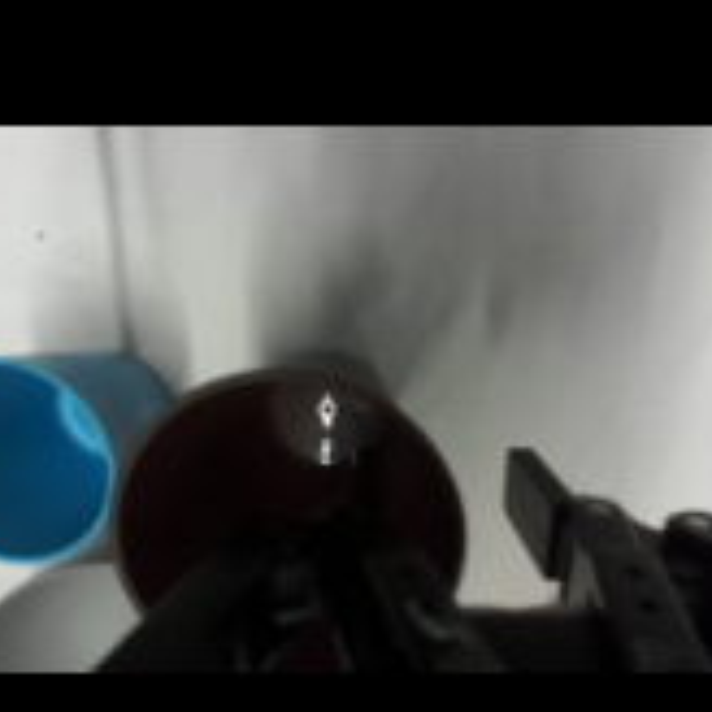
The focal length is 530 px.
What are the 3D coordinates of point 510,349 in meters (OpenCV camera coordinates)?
(0.072, -0.003, 0.248)

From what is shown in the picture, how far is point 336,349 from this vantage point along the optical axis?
9.98 inches

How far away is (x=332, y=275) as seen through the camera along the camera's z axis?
24.8cm

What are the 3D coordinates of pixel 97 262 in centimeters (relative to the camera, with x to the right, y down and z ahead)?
(-12.2, -4.4, 25.4)

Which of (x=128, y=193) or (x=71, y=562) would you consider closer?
(x=71, y=562)

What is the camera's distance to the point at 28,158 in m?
0.249

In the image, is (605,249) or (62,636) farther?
(62,636)

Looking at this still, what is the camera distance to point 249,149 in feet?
0.792

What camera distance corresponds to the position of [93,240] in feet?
0.829

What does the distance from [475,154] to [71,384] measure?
18.7cm

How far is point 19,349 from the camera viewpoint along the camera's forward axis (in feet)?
0.865

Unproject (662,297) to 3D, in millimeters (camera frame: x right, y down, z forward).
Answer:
(138, -26, 240)

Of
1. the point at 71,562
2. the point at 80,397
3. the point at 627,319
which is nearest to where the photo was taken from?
the point at 80,397

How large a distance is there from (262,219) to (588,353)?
0.163 m

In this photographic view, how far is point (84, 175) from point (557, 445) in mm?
255

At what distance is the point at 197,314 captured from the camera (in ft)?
0.837

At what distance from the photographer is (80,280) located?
256 mm

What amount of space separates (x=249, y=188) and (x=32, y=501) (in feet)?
0.552

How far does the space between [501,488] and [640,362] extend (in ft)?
0.289

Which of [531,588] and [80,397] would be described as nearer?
[80,397]

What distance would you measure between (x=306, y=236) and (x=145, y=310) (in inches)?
3.37

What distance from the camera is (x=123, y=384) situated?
0.223 meters

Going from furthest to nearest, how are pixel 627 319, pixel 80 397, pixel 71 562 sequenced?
pixel 627 319, pixel 71 562, pixel 80 397
